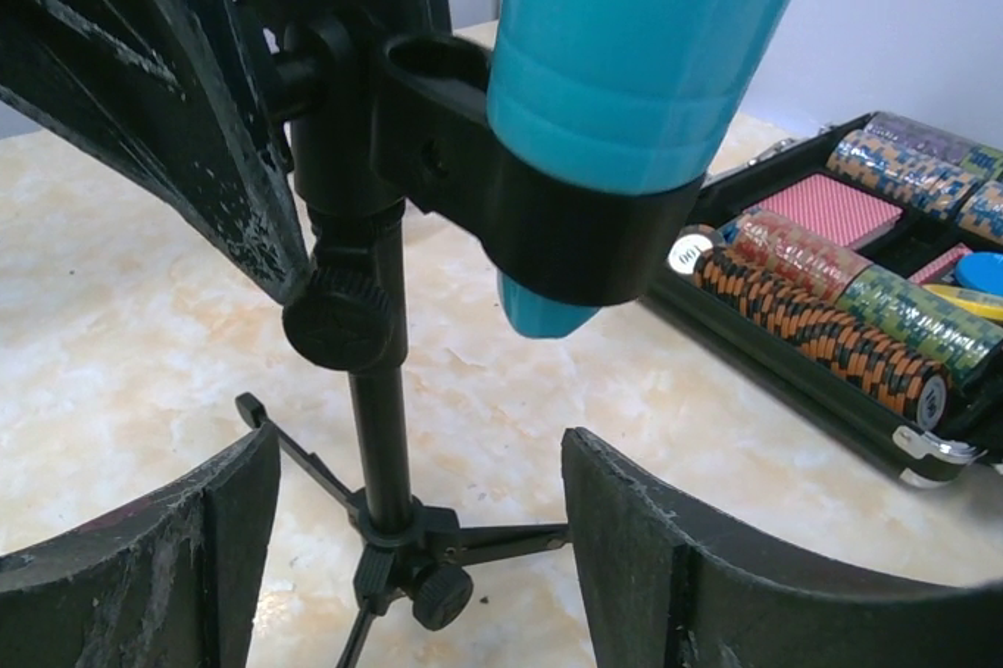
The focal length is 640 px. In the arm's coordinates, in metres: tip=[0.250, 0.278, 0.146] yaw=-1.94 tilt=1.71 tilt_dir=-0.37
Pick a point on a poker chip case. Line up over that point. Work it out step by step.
Poker chip case: at (994, 433)
Where the gripper would land: (421, 445)
Error right in the image ≈ 0.241 m
Error up in the image ≈ 0.079 m
Image right, in the arm's axes = (cos(yaw), sin(yaw)) = (cos(-1.94), sin(-1.94)) = (-0.361, -0.933)
Image up, in the arm's axes = (-sin(yaw), cos(yaw)) = (0.933, -0.361)
Move = error right · image right + error up · image up = 0.241 · (-0.361, -0.933) + 0.079 · (0.933, -0.361) = (-0.013, -0.253) m
Goal = tip + move = (0.250, 0.278) + (-0.013, -0.253) = (0.237, 0.025) m
Length of the move = √((-0.013)² + (-0.253)²) = 0.253 m
Lined up already (within 0.02 m)? 0.253 ≥ 0.02, so no
